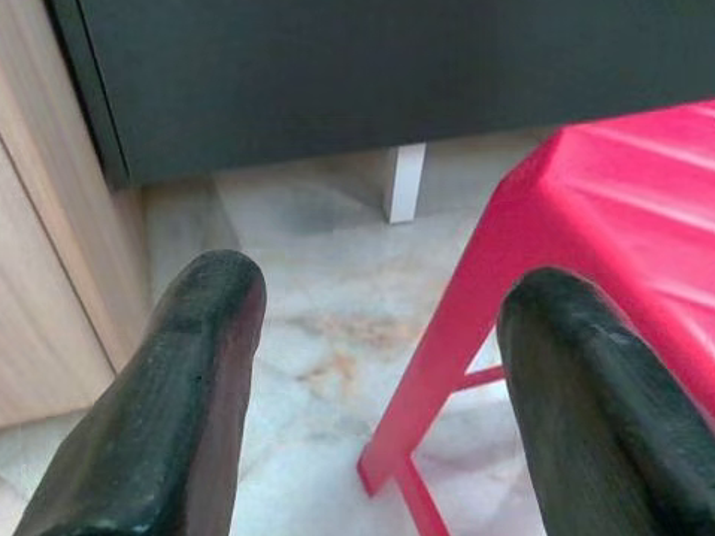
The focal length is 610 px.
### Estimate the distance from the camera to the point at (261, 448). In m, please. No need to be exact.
0.65

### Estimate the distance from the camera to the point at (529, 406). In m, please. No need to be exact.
0.09

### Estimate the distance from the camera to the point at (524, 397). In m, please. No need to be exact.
0.10

